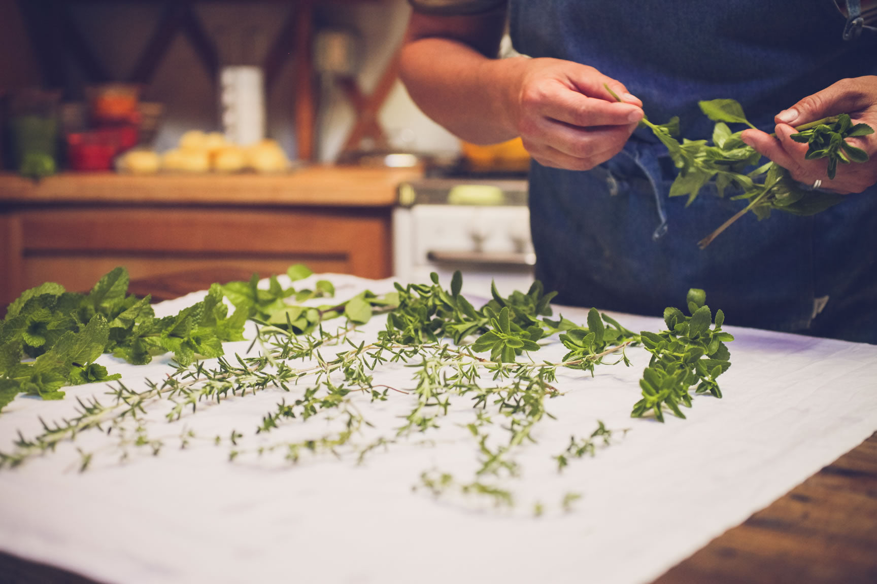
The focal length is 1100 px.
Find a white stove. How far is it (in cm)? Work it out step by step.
Location: (465, 232)
Edge pixels: (393, 221), (532, 243)
Span in pixels = sqrt((532 - 393)**2 + (243 - 221)**2) = 141 px
True span ~ 32.6 cm
Depth = focal length * true span / span in pixels = 1100 * 32.6 / 141 = 254.3 cm
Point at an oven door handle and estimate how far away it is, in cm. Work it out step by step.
Location: (483, 258)
Edge pixels: (426, 256), (535, 261)
Span in pixels = sqrt((535 - 426)**2 + (261 - 256)**2) = 109 px
True span ~ 25.1 cm
Depth = focal length * true span / span in pixels = 1100 * 25.1 / 109 = 253.3 cm
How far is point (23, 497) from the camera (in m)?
1.180
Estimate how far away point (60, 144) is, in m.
3.052
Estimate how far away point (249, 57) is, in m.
3.309
